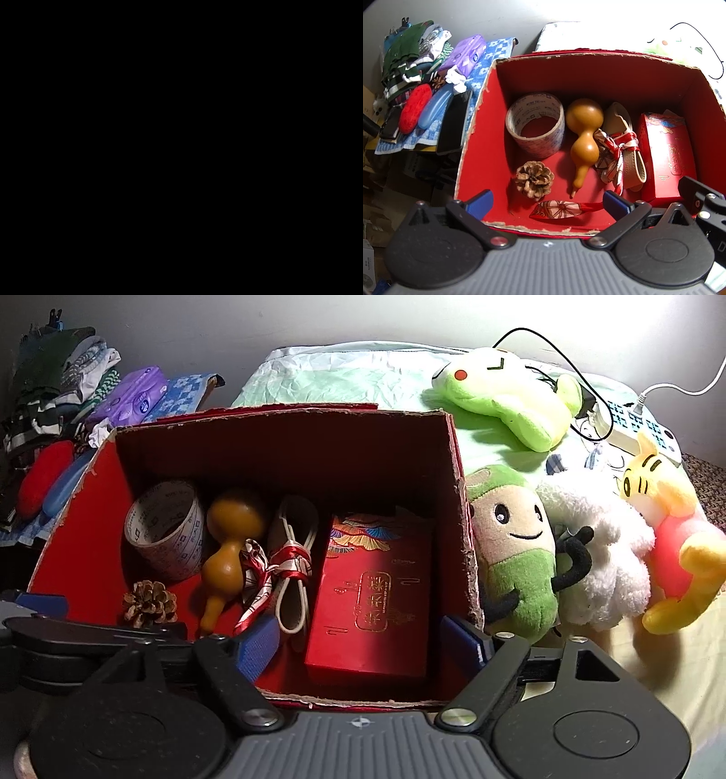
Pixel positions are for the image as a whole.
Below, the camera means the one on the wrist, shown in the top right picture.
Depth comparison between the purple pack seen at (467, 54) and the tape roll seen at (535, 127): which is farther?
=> The purple pack.
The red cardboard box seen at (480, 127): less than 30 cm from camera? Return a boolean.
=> True
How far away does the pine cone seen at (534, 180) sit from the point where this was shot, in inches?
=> 8.2 in.
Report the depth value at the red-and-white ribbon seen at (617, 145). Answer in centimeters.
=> 22.3 cm.
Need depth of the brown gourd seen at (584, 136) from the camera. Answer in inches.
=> 9.2 in.
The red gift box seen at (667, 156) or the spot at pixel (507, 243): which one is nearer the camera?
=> The spot at pixel (507, 243).
